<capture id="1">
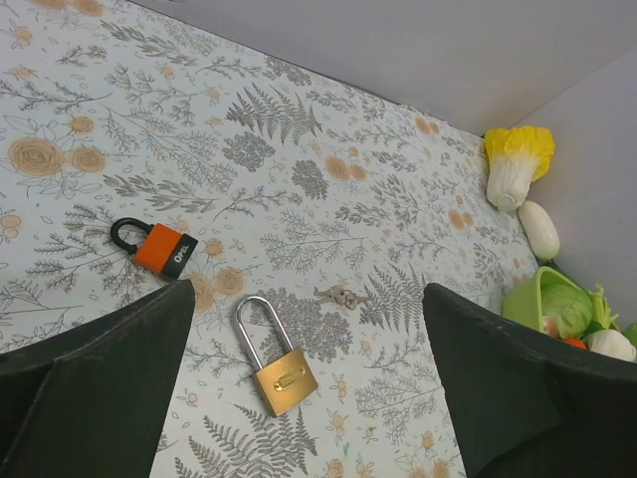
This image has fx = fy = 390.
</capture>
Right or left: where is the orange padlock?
left

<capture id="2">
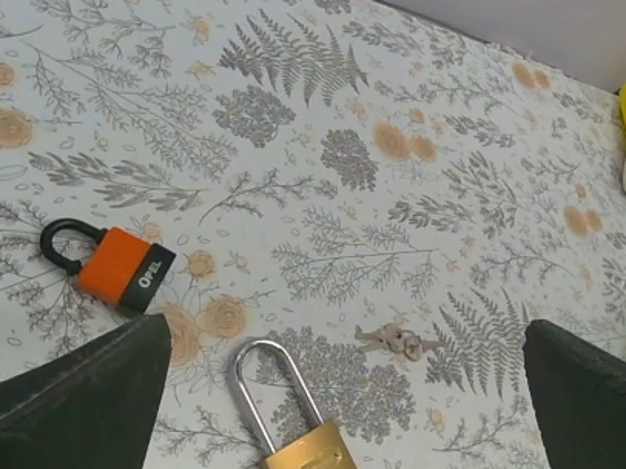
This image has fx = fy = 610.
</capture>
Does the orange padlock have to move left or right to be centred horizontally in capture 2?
right

